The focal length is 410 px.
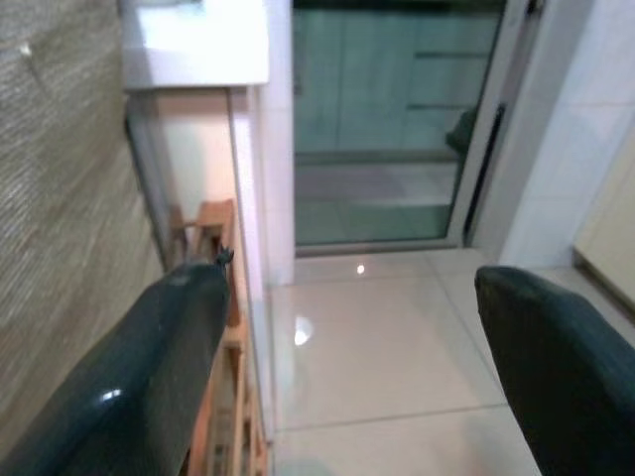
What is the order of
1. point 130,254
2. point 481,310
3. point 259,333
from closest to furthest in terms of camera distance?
point 481,310
point 130,254
point 259,333

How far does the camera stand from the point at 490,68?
3.400 feet

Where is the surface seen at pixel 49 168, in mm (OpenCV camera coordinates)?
(-93, -24, 140)

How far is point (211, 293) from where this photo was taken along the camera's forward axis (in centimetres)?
8.7

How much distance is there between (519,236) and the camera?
1.16 m

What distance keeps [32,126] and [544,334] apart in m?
0.16

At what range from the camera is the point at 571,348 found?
0.214 ft

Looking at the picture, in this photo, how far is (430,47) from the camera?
39.82 inches

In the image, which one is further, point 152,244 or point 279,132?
point 279,132

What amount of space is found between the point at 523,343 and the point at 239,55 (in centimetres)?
33.9

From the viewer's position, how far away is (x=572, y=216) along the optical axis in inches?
45.03

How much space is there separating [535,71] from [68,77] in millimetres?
1123

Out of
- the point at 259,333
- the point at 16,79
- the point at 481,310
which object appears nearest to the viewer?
the point at 481,310

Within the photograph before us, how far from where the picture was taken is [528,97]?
1036 millimetres

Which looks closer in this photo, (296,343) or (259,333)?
(259,333)

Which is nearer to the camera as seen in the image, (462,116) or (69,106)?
(69,106)

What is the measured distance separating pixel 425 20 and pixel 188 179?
826mm

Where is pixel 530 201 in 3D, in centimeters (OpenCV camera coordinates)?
(57.7, -9.9, 109.7)

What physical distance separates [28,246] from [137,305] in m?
0.08

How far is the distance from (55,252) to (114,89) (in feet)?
0.32

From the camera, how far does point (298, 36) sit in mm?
960

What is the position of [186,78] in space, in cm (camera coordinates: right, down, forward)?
(-11.3, -13.6, 34.5)

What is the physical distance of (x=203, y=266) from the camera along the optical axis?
91mm
